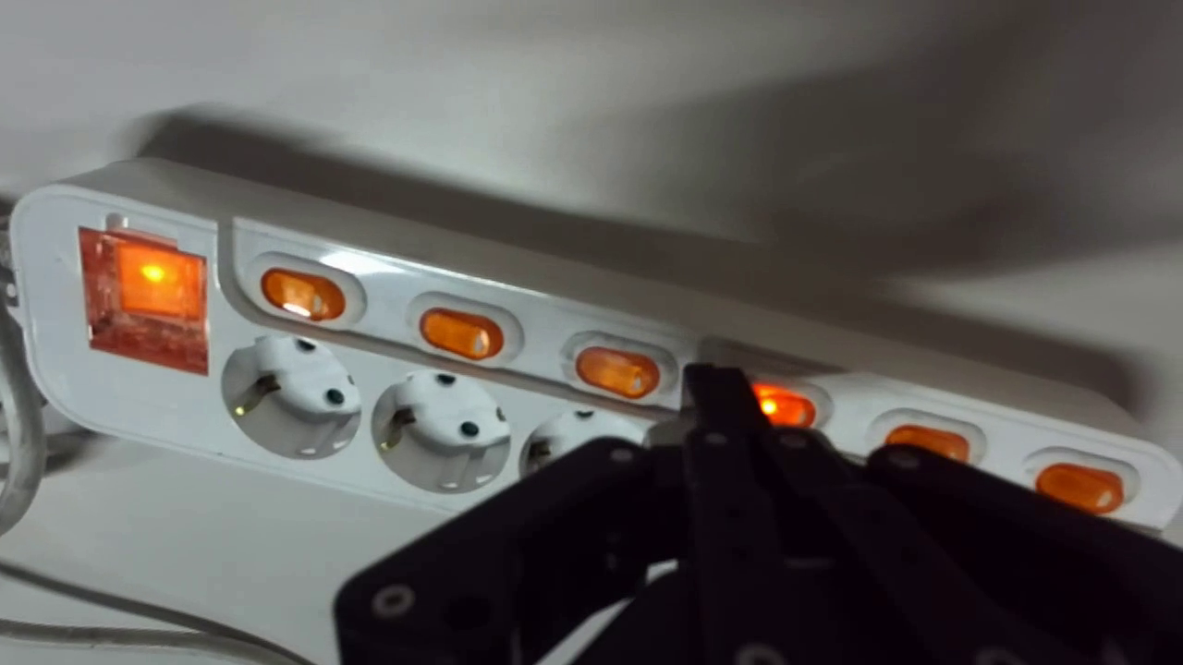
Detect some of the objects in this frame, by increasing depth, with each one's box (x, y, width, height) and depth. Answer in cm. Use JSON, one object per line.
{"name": "white power strip", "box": [11, 160, 1172, 368], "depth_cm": 17.6}
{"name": "gray cable", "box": [0, 302, 308, 363], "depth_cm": 20.0}
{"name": "gray cable", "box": [0, 560, 314, 105], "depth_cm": 28.2}

